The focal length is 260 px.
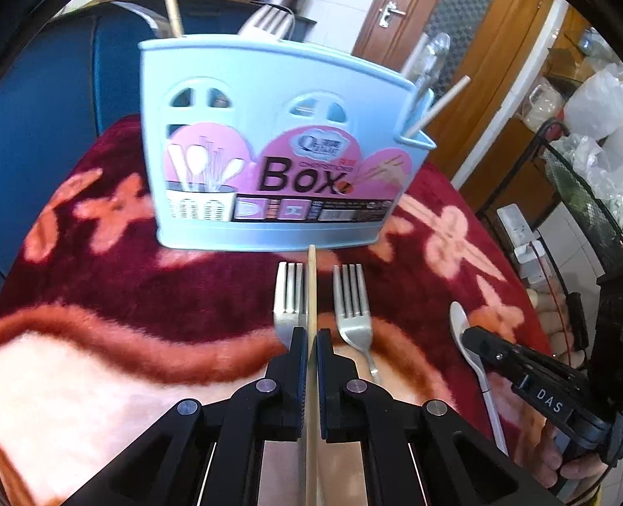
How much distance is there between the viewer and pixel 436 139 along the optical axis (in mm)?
1279

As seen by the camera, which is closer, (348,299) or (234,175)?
(234,175)

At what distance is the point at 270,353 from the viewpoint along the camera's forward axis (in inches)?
5.28

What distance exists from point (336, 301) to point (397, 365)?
58mm

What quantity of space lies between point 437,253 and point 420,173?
0.190 m

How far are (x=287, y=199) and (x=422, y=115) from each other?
0.418ft

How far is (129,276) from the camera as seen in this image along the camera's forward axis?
0.138m

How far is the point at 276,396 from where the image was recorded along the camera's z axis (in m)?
0.073

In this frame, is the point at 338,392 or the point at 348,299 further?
the point at 348,299

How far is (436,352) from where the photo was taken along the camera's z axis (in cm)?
16.1

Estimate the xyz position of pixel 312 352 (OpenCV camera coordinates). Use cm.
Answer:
(0.1, 4.5, 11.0)

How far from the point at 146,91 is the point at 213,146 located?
5.0 centimetres

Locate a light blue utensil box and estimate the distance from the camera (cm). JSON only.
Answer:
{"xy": [274, 151], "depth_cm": 12.7}

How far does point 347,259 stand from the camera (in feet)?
0.665

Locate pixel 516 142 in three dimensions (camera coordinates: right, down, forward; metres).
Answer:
(0.958, -0.545, 0.834)

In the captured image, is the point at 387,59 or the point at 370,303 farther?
the point at 387,59

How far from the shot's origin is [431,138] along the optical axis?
128.8 centimetres

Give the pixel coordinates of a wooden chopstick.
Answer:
(312, 284)

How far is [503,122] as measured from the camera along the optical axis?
0.972 meters
